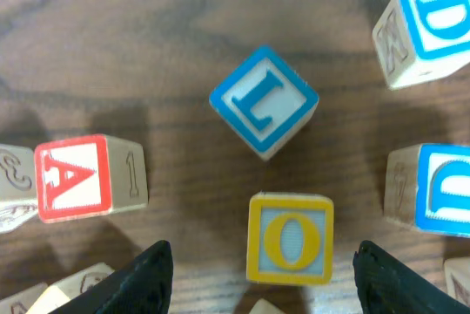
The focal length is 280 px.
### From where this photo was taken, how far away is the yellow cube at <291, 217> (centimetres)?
About 9.8 cm.

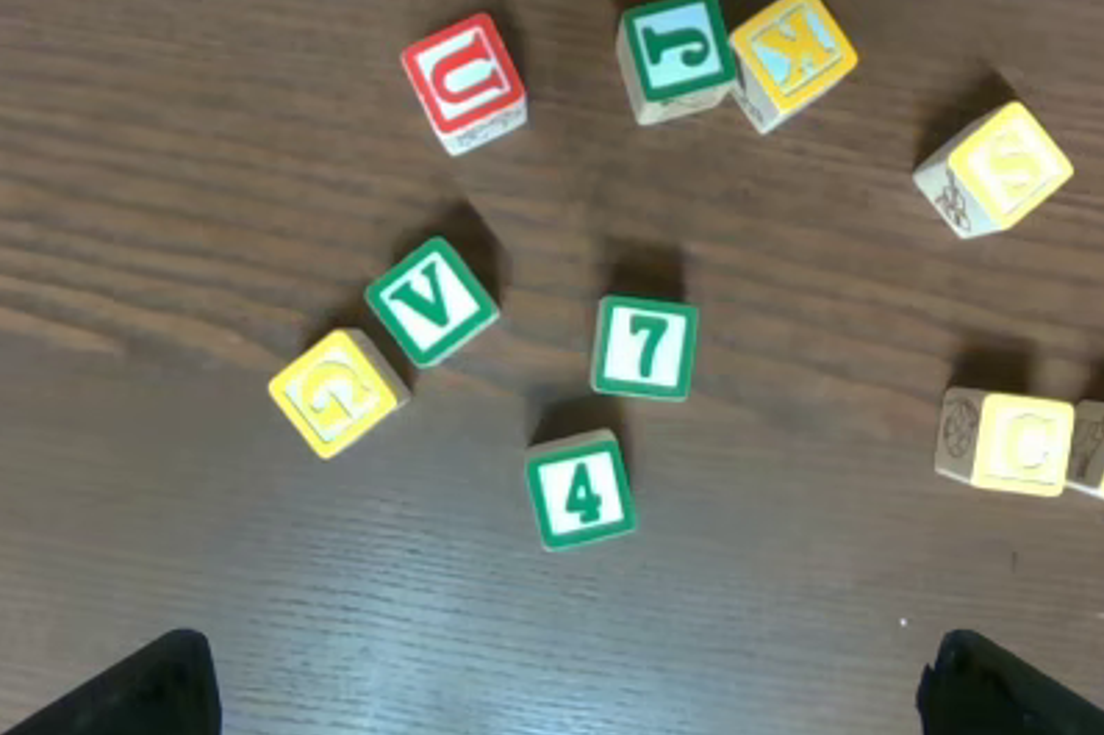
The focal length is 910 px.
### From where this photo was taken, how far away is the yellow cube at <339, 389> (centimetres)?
About 28.0 cm.

